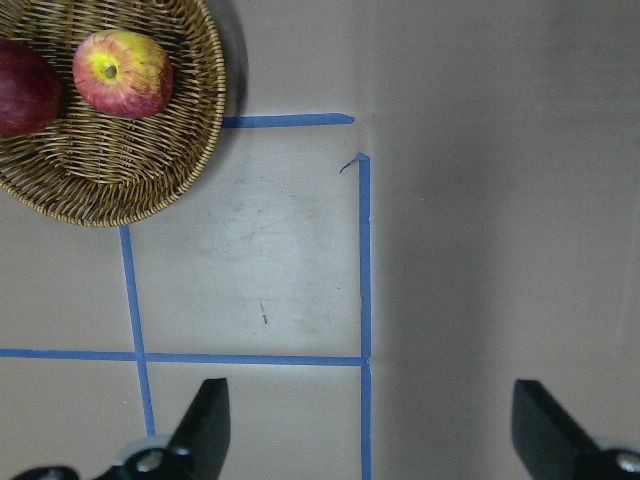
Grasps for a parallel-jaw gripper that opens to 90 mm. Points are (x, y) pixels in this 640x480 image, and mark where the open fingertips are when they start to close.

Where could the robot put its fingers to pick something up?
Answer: [[128, 130], [130, 18]]

